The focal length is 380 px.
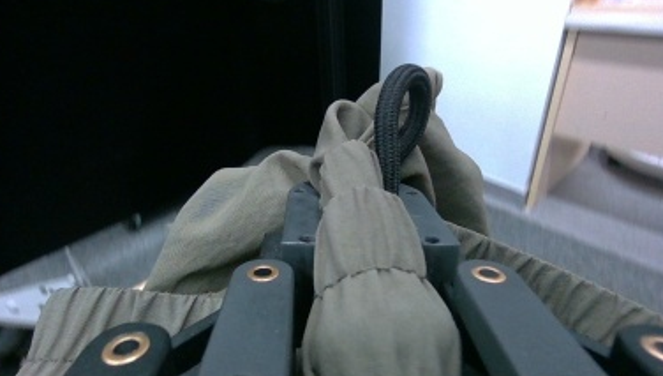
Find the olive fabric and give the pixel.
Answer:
(369, 269)

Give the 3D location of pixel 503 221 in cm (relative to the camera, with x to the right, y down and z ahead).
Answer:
(65.3, 12.8, 147.7)

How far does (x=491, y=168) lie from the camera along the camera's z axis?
1579mm

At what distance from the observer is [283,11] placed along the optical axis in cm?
144.3

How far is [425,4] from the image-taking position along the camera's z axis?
1476 millimetres

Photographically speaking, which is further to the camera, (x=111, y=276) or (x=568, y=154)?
(x=568, y=154)

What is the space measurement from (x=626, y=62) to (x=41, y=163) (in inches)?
67.58

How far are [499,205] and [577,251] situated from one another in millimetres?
326

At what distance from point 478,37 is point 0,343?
150.2cm

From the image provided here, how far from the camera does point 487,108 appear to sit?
4.849ft

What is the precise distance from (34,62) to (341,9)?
3.186 ft

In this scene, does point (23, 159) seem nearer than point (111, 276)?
Yes

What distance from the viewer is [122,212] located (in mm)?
1429

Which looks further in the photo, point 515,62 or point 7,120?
point 515,62

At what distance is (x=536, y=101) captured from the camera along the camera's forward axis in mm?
1338

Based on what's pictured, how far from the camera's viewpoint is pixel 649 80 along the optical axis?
1.110 metres

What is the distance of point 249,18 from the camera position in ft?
4.570

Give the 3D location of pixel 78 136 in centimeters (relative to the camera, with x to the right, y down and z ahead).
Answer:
(-75.9, -15.3, 111.6)
